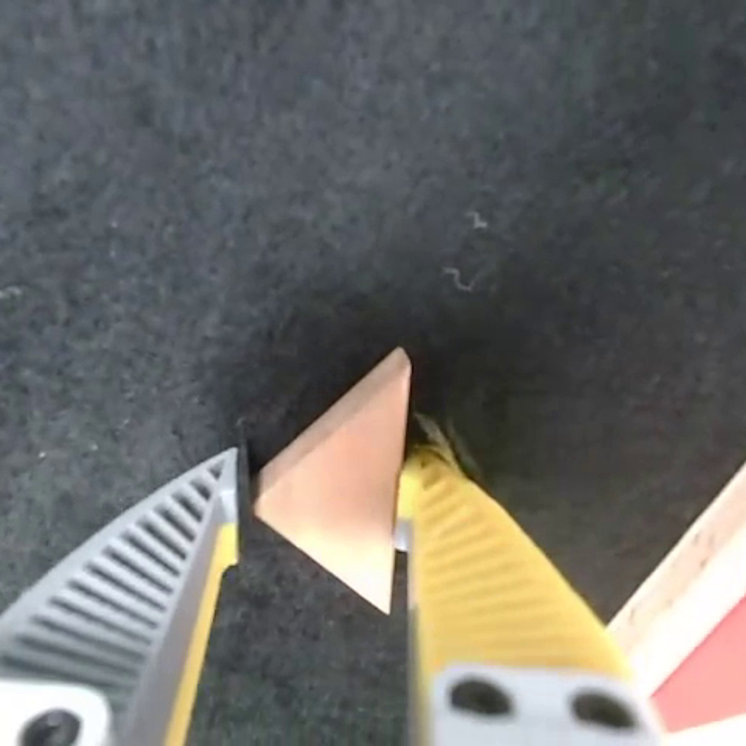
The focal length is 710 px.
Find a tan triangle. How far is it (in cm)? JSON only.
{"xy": [341, 476], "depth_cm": 10.7}
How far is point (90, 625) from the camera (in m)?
0.086
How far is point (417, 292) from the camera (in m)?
0.102
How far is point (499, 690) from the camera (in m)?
0.074
